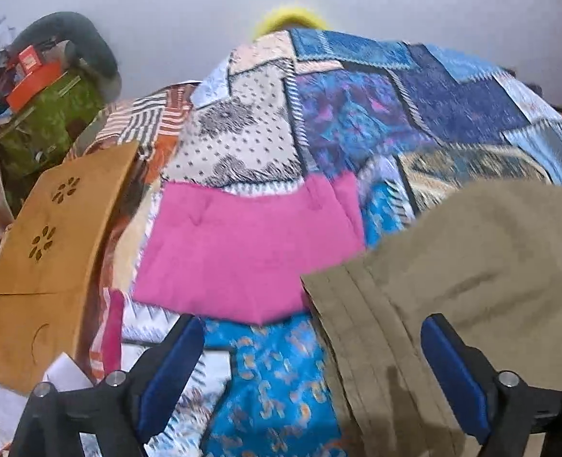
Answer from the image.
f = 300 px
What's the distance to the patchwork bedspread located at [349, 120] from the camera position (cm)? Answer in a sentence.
From where the picture was taken, the patchwork bedspread located at [349, 120] is about 43.3 cm away.

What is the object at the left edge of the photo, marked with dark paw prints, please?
It is a brown panel that looks like part of a cardboard or wooden box.

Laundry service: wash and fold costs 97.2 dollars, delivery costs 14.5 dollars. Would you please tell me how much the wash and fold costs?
The wash and fold costs 97.2 dollars.

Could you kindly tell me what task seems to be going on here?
It looks like the gripper is being used to handle or fold cloth items on a bed-like surface.

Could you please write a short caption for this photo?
A gripper reaches over a patchwork cover with pink and olive-brown fabric lying on it.

